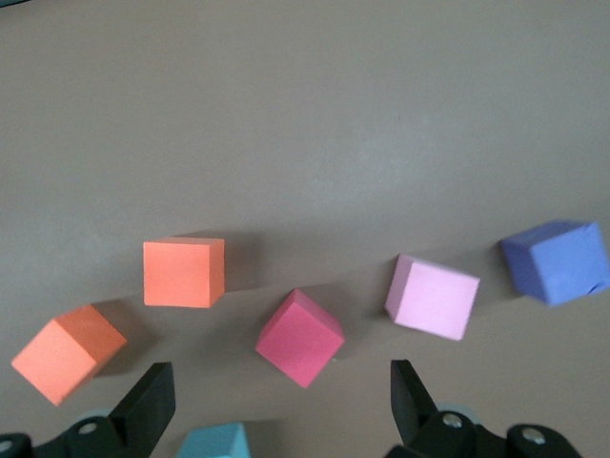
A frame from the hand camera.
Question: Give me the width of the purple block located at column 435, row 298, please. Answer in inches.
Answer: 3.0 inches

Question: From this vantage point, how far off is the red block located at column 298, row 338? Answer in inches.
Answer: 13.4 inches

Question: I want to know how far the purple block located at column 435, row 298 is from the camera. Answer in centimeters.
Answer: 33.4 centimeters

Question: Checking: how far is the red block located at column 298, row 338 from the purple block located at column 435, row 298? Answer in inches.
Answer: 5.1 inches

